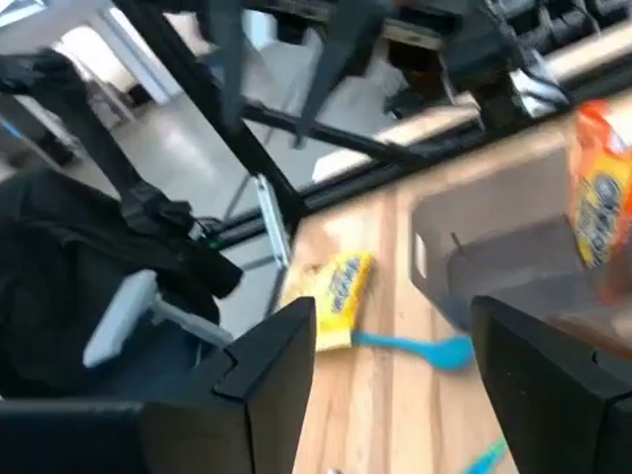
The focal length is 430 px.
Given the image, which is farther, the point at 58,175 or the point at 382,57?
the point at 58,175

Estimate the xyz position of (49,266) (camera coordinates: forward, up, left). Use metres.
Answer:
(1.146, -0.076, 0.681)

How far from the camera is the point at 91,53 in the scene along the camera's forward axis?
16.960ft

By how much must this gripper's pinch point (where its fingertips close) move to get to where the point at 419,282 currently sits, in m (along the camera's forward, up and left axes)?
(0.284, -0.023, -0.077)

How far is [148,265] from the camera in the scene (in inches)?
43.27

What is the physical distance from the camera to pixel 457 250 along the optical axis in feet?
1.58

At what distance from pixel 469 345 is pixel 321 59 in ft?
0.95

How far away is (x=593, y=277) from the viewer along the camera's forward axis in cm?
33.3

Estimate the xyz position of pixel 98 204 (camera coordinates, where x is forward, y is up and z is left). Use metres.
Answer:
(1.123, 0.081, 0.548)

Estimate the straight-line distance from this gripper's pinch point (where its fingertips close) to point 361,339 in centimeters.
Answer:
38.0

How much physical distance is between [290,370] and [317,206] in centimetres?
65.4

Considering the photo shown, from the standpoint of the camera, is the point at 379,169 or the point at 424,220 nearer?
the point at 424,220

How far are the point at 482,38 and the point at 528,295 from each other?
0.33 metres

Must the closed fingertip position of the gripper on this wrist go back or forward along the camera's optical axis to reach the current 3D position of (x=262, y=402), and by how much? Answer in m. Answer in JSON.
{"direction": "back", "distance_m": 0.044}

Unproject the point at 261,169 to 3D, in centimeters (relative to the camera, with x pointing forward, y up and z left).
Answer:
(68.8, 10.8, 8.5)

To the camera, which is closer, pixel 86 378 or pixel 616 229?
pixel 616 229

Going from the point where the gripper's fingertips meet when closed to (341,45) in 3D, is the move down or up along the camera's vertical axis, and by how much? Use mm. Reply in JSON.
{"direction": "up", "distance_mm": 116}

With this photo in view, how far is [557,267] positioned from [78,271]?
1136 millimetres

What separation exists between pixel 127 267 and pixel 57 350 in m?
0.35

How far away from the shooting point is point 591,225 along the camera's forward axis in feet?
1.07

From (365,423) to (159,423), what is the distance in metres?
0.40

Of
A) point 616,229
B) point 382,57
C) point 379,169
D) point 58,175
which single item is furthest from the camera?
point 58,175

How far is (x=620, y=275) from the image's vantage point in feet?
1.06

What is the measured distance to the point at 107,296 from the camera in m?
1.15

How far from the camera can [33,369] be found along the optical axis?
1.24 meters

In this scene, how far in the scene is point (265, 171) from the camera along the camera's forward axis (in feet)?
2.27

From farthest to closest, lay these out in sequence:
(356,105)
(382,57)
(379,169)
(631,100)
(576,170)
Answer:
1. (356,105)
2. (379,169)
3. (631,100)
4. (576,170)
5. (382,57)
